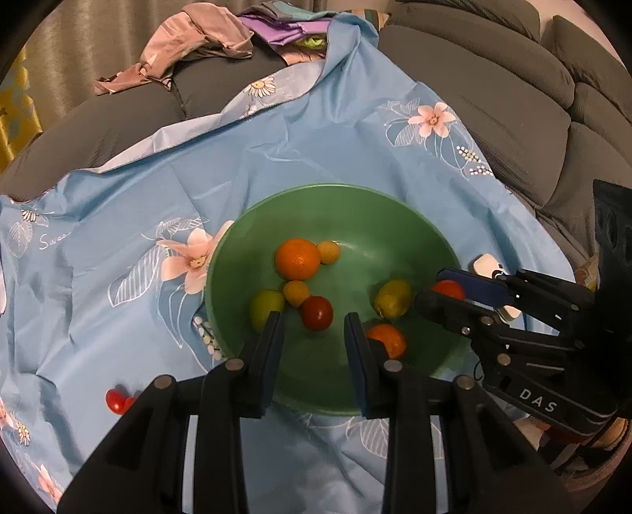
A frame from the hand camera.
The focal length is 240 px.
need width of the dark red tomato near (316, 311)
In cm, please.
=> Best guess: 3 cm.
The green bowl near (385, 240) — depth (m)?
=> The camera is 0.26 m from the green bowl near (385, 240).
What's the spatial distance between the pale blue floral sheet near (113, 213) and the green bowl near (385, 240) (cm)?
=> roughly 44 cm
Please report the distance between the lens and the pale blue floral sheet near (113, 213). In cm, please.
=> It's roughly 31 cm from the lens.
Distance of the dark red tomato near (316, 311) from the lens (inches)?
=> Approximately 8 in.
